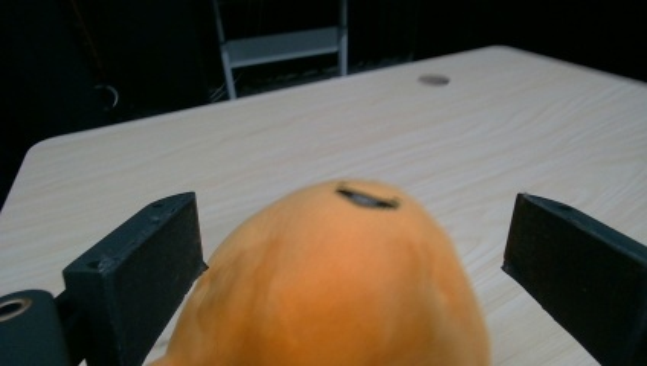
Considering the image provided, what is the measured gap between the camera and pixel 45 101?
1.21 meters

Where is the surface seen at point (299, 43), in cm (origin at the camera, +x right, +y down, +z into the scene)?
(-14.7, -86.6, 204.5)

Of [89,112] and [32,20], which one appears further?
[89,112]

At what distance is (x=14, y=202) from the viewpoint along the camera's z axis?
31.6 cm

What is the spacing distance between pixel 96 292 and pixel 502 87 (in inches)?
22.02

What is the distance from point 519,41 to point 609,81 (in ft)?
2.33

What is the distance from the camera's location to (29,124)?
1197 millimetres

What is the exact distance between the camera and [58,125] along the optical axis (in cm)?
126.2

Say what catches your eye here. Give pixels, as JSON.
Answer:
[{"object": "plush", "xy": [344, 281]}]

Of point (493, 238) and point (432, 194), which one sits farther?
point (432, 194)

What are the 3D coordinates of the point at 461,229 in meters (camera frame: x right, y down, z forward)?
(0.112, 0.037, 0.268)

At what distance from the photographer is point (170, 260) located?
0.08 m

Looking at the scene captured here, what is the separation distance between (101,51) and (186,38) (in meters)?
0.50

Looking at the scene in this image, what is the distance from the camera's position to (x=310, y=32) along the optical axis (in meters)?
2.02

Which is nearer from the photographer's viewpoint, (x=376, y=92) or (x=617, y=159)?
(x=617, y=159)

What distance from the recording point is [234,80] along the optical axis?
2.11m

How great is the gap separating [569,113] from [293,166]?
1.190 feet

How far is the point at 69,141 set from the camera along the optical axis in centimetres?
40.7
